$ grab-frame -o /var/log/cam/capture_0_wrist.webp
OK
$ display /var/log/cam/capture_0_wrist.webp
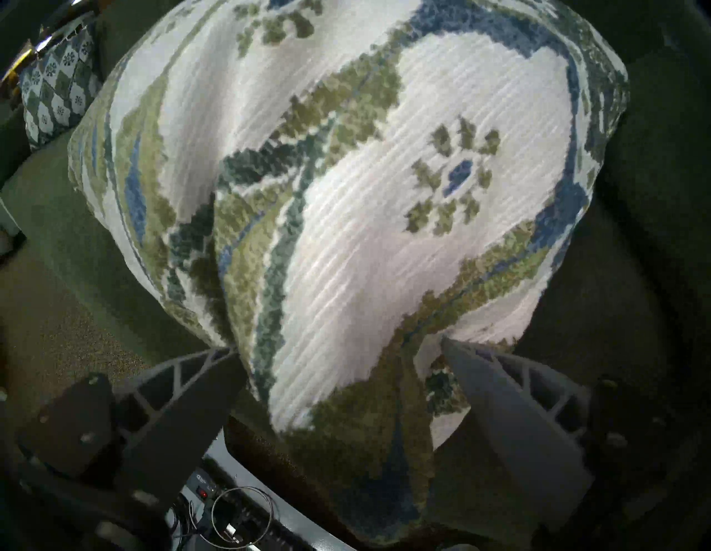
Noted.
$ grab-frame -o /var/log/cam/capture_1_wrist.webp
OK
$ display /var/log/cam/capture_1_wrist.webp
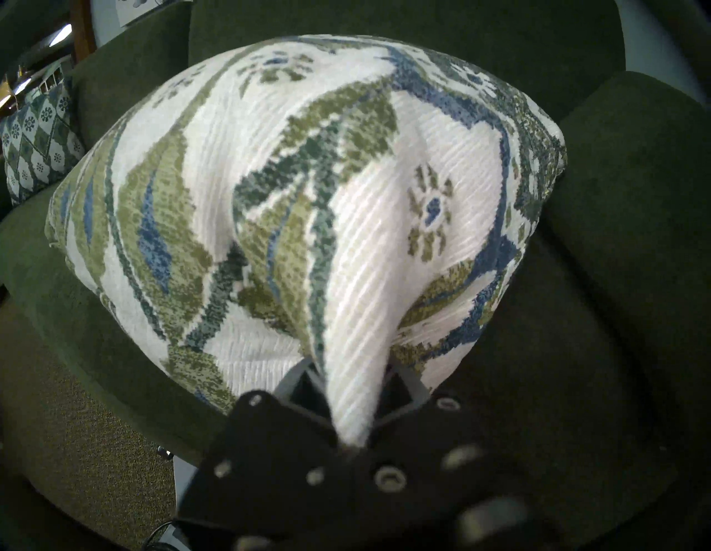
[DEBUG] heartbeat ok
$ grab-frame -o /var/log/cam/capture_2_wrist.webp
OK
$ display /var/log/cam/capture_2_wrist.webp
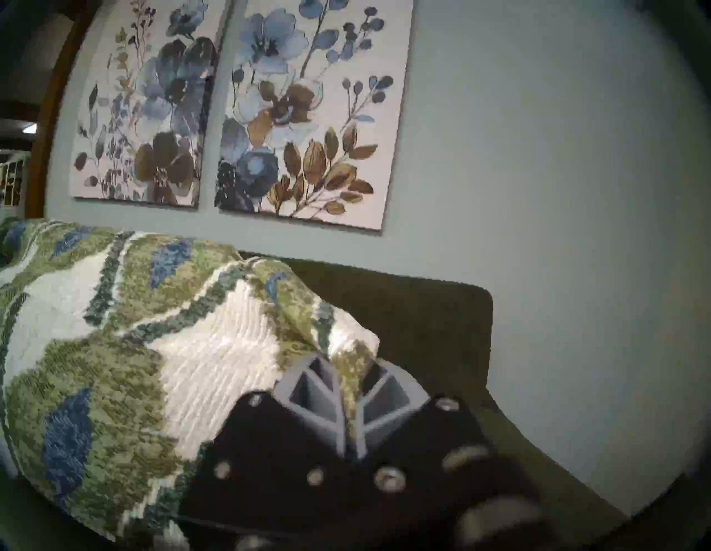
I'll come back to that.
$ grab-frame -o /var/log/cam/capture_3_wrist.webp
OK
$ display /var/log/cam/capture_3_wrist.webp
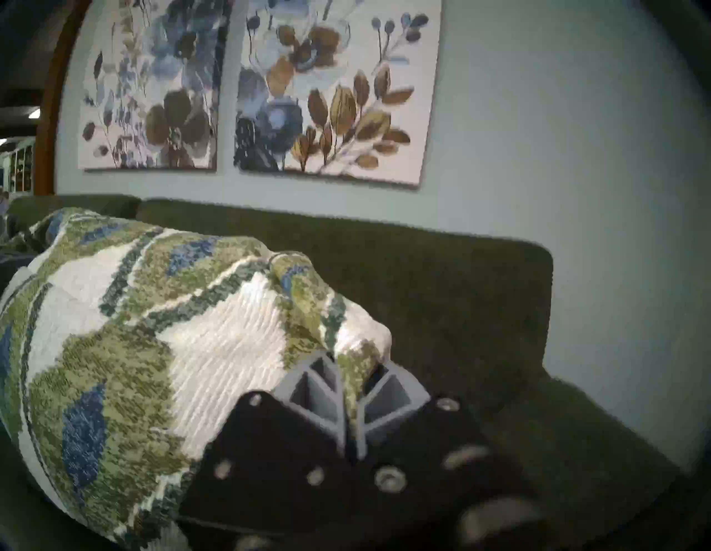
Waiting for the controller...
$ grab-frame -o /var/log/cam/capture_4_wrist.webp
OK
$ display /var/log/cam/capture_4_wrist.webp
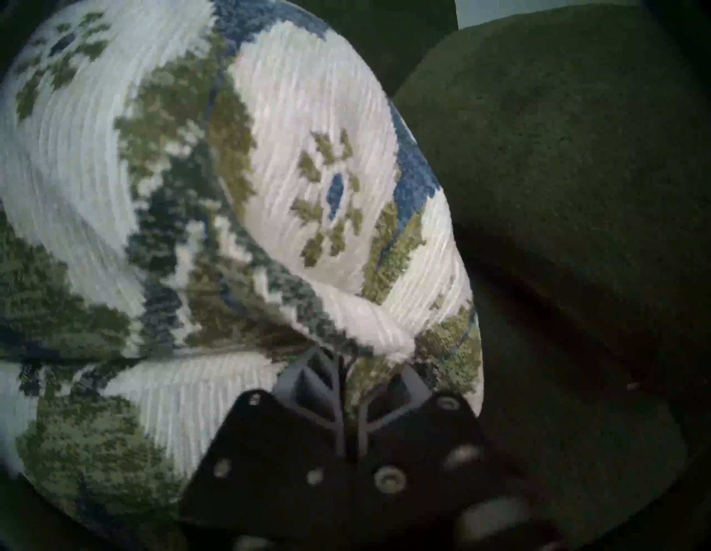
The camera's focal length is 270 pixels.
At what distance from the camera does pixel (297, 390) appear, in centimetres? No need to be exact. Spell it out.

Eight centimetres.

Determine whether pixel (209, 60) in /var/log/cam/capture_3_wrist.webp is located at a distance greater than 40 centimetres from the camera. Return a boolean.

True

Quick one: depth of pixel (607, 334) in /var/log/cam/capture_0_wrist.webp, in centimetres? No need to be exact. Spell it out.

Eighteen centimetres.

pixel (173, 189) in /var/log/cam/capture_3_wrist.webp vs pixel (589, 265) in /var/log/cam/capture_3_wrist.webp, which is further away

Pixel (173, 189) in /var/log/cam/capture_3_wrist.webp.

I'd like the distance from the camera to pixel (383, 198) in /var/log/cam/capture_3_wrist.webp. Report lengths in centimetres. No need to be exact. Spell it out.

Eighty-five centimetres.

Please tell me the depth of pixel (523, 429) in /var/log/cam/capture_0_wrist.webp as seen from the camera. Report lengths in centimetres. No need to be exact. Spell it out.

Six centimetres.

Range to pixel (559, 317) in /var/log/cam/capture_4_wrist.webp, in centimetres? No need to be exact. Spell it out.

Fourteen centimetres.

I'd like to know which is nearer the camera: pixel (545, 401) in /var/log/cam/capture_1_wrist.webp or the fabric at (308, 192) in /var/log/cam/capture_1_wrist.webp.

The fabric at (308, 192) in /var/log/cam/capture_1_wrist.webp.

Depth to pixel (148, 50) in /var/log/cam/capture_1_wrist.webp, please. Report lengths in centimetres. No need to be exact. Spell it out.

Fifty-seven centimetres.

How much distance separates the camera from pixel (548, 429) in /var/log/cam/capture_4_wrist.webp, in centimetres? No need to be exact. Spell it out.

Twelve centimetres.

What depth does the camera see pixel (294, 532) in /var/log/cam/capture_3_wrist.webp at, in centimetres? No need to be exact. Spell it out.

Four centimetres.

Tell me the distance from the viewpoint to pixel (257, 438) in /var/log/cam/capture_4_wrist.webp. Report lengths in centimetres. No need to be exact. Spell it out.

Six centimetres.

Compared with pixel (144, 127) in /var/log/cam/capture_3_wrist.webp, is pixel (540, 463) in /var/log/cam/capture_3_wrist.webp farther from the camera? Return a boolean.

False

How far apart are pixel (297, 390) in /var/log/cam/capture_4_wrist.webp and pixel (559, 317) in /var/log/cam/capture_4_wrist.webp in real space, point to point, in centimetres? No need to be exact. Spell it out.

Fourteen centimetres.

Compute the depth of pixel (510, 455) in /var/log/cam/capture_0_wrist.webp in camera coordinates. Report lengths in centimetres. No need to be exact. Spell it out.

Seven centimetres.

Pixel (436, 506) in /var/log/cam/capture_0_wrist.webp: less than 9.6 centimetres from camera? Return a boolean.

False

